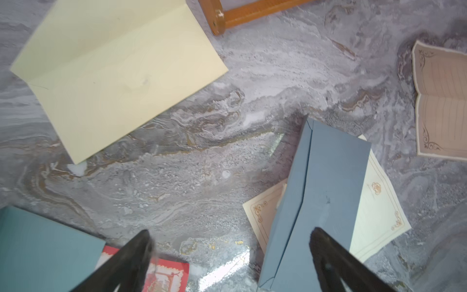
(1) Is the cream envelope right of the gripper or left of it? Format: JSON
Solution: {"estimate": "left"}
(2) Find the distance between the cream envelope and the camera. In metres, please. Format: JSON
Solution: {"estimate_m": 0.213}
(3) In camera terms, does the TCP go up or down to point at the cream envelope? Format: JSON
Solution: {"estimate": "up"}
